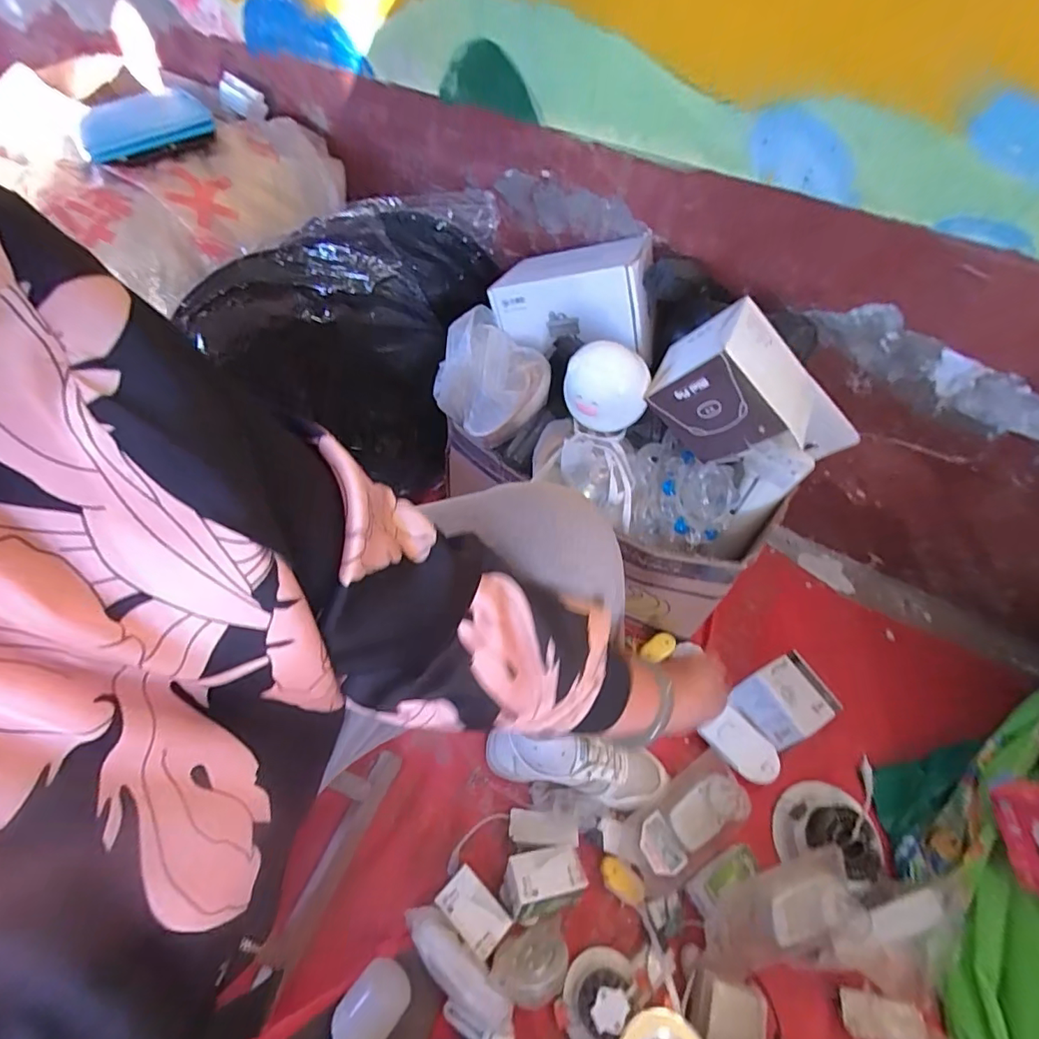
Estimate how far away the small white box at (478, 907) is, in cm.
59.0
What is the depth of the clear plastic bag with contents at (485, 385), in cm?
63.2
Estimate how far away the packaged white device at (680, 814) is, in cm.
63.8
